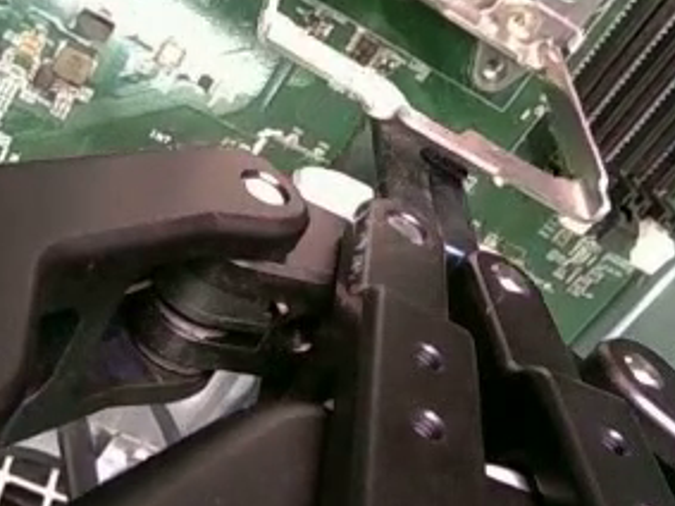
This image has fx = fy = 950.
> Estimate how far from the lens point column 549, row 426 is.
roughly 3.8 in
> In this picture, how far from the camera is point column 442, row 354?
roughly 3.8 in
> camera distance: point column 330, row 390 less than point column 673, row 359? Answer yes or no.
yes
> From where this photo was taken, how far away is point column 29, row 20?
roughly 7.6 in
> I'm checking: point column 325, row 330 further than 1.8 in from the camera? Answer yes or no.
yes
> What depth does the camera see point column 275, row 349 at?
roughly 4.5 in
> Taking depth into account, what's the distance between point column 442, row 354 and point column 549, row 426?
roughly 0.5 in
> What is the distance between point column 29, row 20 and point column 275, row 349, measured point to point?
roughly 4.4 in
